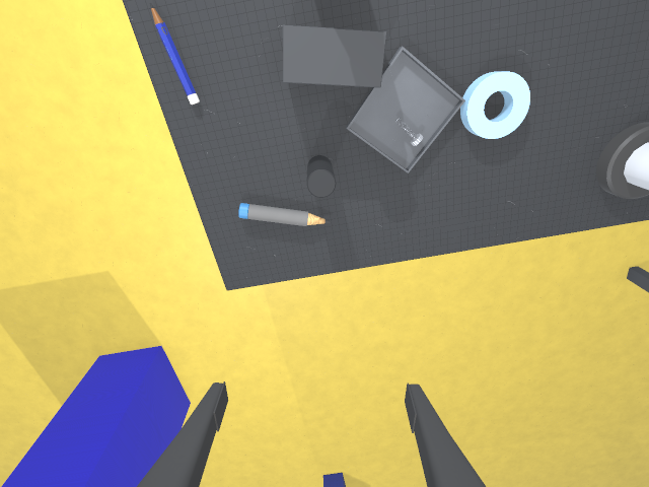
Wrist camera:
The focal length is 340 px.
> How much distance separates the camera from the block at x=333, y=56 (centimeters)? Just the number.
30.3
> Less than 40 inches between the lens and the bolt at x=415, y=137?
yes
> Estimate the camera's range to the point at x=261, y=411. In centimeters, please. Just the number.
176.4
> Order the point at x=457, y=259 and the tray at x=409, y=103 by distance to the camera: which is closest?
tray at x=409, y=103
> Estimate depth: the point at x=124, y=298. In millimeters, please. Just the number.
1430
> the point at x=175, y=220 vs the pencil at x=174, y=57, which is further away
point at x=175, y=220
